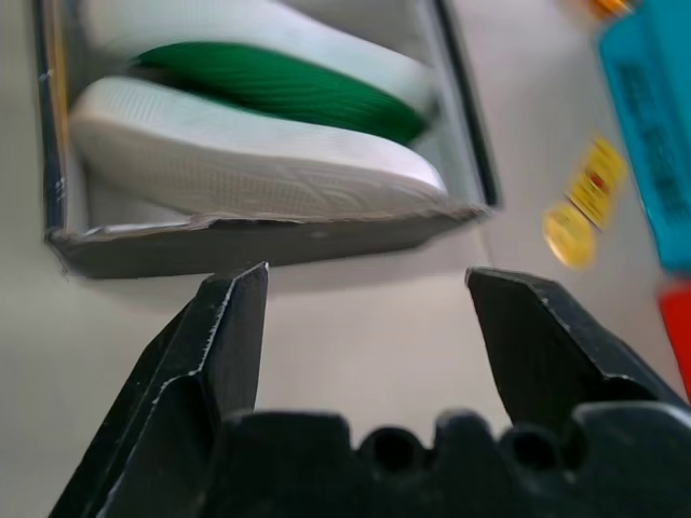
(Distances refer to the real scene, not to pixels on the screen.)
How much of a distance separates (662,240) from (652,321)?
0.059m

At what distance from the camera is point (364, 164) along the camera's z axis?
0.491 ft

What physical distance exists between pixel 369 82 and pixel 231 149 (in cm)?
7.1

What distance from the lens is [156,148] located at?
0.136 m

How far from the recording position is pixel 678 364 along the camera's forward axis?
284mm

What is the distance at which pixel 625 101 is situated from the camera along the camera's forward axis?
29.8 centimetres

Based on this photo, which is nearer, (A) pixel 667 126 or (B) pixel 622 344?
(B) pixel 622 344

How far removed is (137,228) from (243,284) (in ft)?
0.209

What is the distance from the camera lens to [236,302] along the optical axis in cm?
7.4

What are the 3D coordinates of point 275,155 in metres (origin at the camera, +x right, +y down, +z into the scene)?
(-0.021, -0.034, 0.141)

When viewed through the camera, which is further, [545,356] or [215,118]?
[215,118]

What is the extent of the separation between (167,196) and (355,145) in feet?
0.230

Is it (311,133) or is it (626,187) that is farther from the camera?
(626,187)

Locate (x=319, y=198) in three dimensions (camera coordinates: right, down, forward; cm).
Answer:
(-0.8, -2.2, 15.3)

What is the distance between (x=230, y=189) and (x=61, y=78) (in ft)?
0.205

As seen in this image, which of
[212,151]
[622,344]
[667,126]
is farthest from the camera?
[667,126]

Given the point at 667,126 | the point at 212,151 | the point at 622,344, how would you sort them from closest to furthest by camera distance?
the point at 622,344, the point at 212,151, the point at 667,126

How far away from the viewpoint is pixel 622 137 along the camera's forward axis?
0.331m

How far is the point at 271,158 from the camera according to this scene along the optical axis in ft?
0.463

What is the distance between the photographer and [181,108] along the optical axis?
0.138m

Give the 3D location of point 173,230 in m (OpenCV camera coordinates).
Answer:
(-0.051, -0.009, 0.130)

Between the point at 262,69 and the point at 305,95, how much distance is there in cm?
1.9

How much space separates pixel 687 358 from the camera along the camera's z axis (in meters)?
0.272
